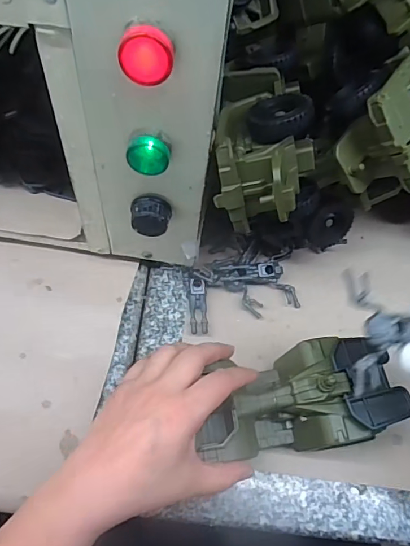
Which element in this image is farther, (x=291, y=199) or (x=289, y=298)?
(x=289, y=298)

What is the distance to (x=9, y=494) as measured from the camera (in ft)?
1.070

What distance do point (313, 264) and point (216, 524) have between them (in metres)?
0.254

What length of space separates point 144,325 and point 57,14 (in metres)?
0.255

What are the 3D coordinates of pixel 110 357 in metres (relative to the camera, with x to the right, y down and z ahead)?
(-0.085, 0.076, 0.393)

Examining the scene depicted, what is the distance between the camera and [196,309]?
16.35 inches

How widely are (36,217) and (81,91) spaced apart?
0.190 meters

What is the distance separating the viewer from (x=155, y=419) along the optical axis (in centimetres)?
26.6

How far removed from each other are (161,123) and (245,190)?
7.4 centimetres

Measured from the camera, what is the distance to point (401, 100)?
0.310m

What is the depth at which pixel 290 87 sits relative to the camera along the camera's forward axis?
42.0 centimetres

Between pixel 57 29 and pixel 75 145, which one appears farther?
pixel 75 145

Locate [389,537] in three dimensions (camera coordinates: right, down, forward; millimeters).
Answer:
(146, 210, 339)

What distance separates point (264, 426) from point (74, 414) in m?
0.158

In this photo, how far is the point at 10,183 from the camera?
439 millimetres

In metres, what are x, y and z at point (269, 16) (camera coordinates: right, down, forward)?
(0.057, -0.229, 0.422)

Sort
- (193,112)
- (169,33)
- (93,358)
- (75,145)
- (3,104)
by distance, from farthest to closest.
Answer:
(3,104) → (93,358) → (75,145) → (193,112) → (169,33)

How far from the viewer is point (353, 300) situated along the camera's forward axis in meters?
0.272

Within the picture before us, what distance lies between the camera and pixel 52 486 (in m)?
0.259

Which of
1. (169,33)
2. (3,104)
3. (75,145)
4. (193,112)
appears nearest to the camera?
(169,33)

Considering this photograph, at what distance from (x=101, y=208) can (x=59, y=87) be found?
110mm

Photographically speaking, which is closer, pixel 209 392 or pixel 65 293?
pixel 209 392

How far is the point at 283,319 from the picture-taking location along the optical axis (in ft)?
1.383
